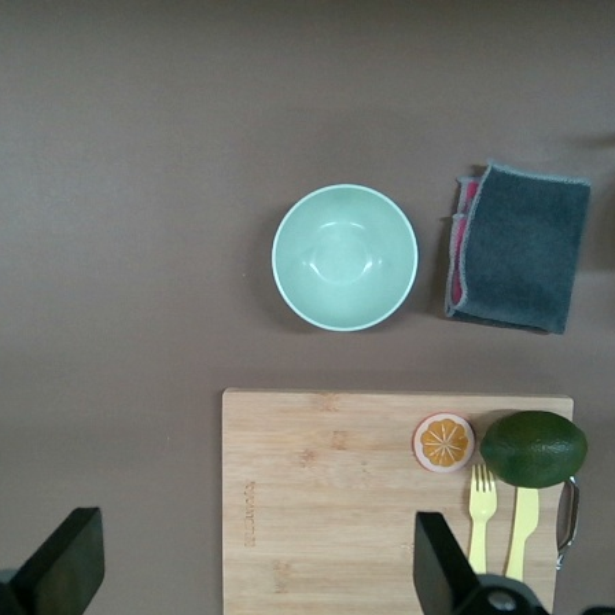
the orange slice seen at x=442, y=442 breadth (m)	0.058
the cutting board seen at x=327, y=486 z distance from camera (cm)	50.6
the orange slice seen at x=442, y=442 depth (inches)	19.5
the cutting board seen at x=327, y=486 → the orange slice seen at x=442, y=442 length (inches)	4.6
